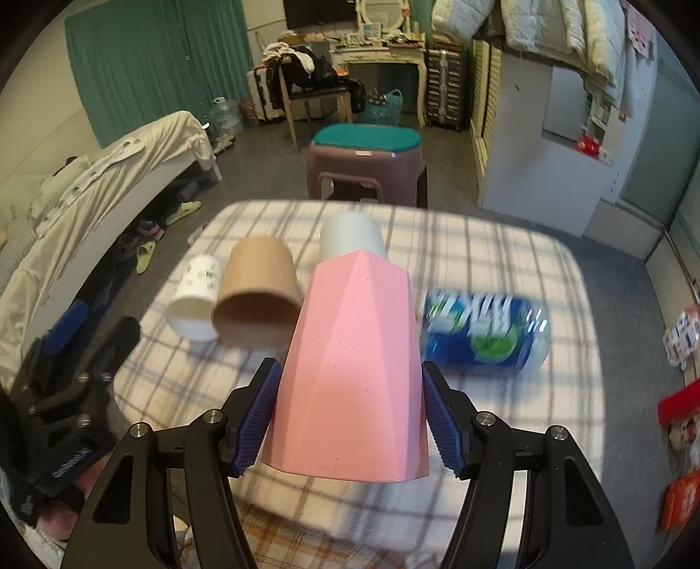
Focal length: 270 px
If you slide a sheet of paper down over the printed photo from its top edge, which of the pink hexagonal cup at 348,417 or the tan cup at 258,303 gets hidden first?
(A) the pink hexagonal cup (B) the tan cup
B
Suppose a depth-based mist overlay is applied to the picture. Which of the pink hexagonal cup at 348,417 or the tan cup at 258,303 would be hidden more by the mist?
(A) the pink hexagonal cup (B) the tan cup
B
